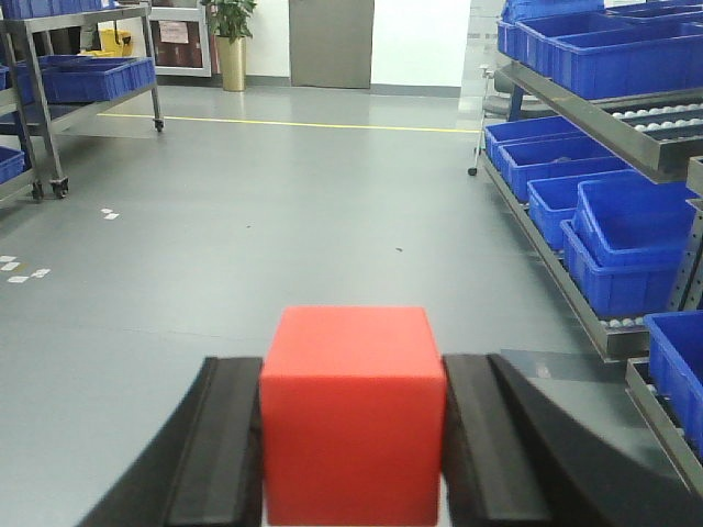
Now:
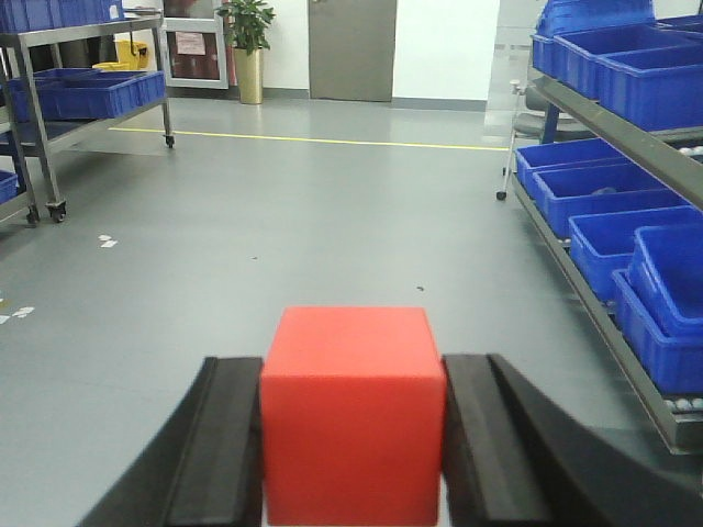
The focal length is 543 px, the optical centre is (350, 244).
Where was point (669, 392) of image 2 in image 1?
[603, 314]
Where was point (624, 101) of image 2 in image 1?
[570, 76]
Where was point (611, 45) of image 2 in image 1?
[565, 29]
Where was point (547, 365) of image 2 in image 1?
[509, 307]
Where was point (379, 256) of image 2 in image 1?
[361, 223]
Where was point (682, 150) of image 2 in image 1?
[614, 115]
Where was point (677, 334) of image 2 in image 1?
[608, 264]
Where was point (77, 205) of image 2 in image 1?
[76, 184]
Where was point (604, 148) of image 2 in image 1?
[563, 124]
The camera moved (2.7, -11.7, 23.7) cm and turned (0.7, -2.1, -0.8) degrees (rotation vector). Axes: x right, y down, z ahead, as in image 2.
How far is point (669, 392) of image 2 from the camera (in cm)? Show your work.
In image 1: (603, 314)
Lens distortion: small
With the camera's turn undone = (603, 314) rotated by (-0.7, 2.1, 0.8) degrees = (627, 326)
Parallax in y = 326 - 392 = -66 px
Pixels from centre = 326 - 244 = 82 px
Depth = (focal length * move down - pixels from centre * move ahead) / parallax = (543 * (-11.7) - 82 * 23.7) / (-66) = (-6353.1 - 1943.4) / (-66) = -8296.5 / (-66) = 125.7 cm
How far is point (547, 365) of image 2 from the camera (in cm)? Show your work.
In image 1: (509, 307)
Lens distortion: small
With the camera's turn undone = (509, 307) rotated by (-0.7, 2.1, 0.8) degrees = (530, 317)
Parallax in y = 317 - 365 = -48 px
Pixels from centre = 317 - 244 = 73 px
Depth = (focal length * move down - pixels from centre * move ahead) / parallax = (543 * (-11.7) - 73 * 23.7) / (-48) = (-6353.1 - 1730.1) / (-48) = -8083.2 / (-48) = 168.4 cm
